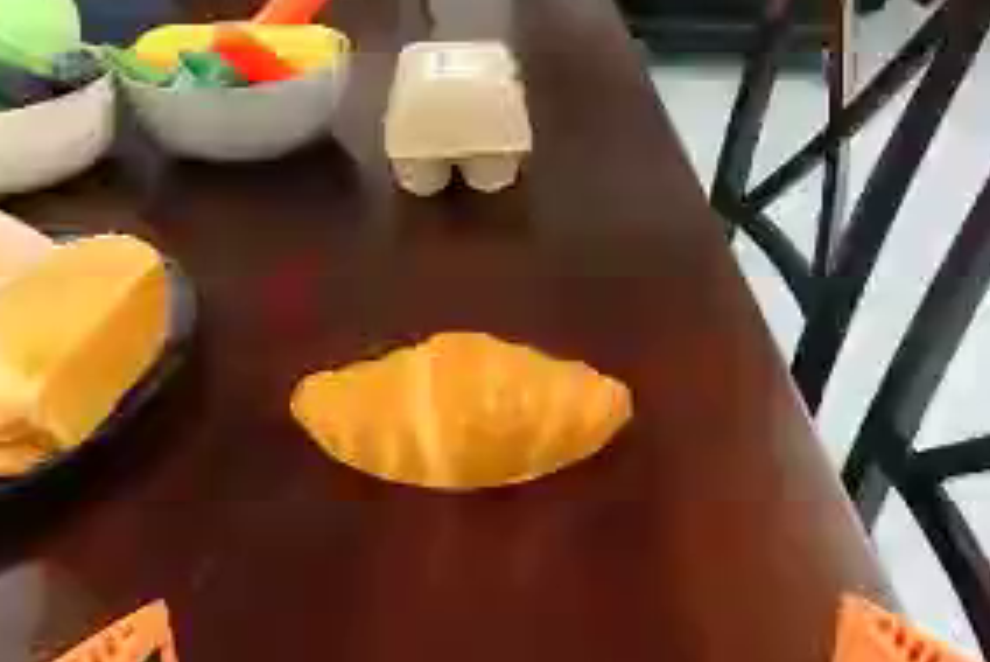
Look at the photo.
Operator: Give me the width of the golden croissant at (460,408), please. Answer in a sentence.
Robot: The true width of the golden croissant at (460,408) is 2.6 inches.
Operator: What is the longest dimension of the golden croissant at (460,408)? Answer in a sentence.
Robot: Taking its longest dimension, the golden croissant at (460,408) measures about 5.8 inches.
